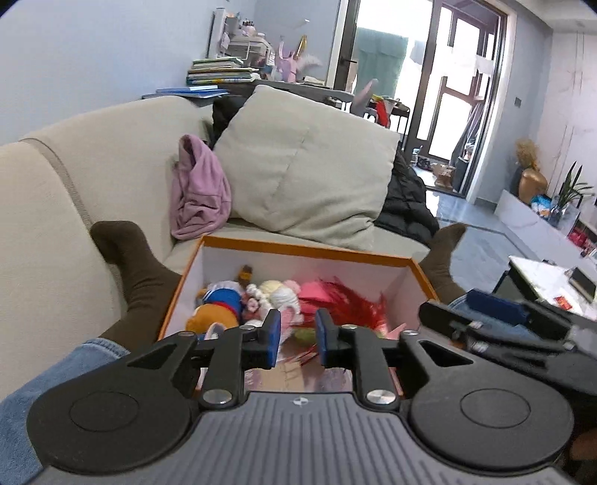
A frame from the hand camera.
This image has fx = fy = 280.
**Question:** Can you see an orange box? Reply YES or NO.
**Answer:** YES

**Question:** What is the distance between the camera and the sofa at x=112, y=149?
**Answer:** Depth: 15.0 inches.

